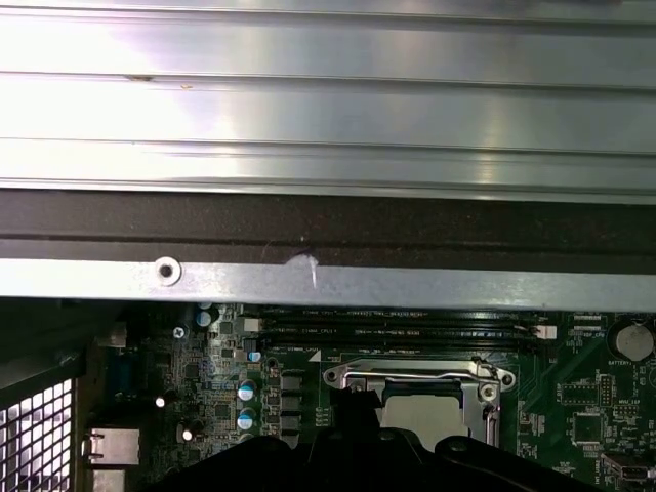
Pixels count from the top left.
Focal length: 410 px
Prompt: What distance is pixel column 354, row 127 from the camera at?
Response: I'd estimate 24.9 cm.

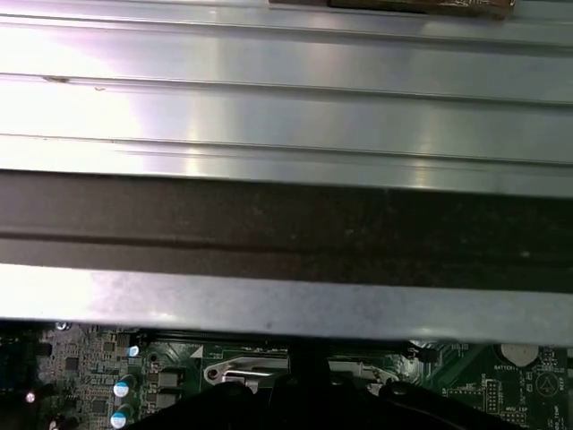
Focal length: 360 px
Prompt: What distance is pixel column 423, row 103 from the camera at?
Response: I'd estimate 22.9 cm.

